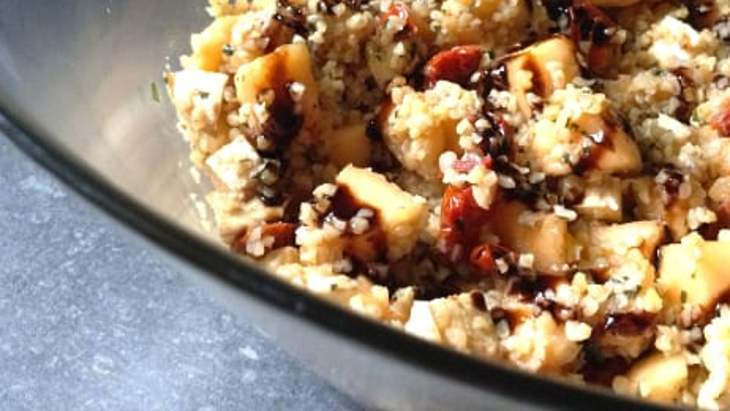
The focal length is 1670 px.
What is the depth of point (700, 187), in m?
0.411
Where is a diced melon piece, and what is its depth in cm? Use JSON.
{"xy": [713, 269], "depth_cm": 38.3}
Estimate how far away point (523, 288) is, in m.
0.386
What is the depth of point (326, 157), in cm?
41.7
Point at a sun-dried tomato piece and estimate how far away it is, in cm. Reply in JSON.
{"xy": [460, 220], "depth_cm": 39.5}
